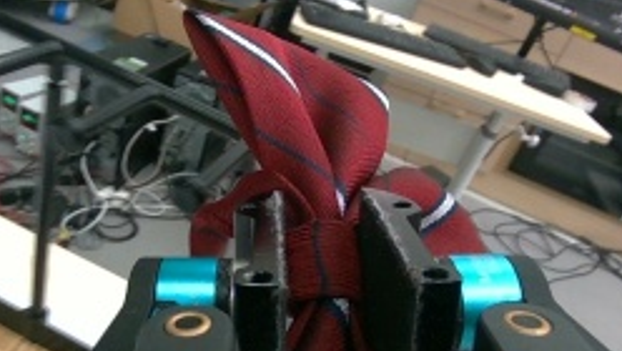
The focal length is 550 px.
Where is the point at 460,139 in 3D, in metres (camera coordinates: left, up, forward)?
(-0.487, 0.115, 1.860)

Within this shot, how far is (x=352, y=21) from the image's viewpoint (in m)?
1.39

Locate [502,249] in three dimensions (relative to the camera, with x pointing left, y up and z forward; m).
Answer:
(-0.737, -0.291, 2.160)

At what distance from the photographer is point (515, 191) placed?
2496 millimetres

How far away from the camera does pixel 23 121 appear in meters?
1.55

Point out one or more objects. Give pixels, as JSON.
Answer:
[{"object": "red bow tie", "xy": [304, 186]}]

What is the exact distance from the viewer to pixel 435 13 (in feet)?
7.53

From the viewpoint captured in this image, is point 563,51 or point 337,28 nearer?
point 337,28

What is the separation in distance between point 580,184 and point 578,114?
1125 mm

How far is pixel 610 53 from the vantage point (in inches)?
87.50

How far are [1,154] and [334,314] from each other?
170.5 centimetres

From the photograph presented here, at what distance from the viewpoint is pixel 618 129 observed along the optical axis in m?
2.34

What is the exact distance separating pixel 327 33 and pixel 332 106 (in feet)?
3.95

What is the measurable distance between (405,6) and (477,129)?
1.02 m

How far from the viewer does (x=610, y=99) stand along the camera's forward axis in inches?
91.21

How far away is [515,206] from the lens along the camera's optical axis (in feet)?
8.26

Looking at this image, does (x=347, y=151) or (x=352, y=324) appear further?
(x=347, y=151)

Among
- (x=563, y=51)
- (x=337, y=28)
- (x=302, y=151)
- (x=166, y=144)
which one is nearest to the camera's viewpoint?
(x=302, y=151)
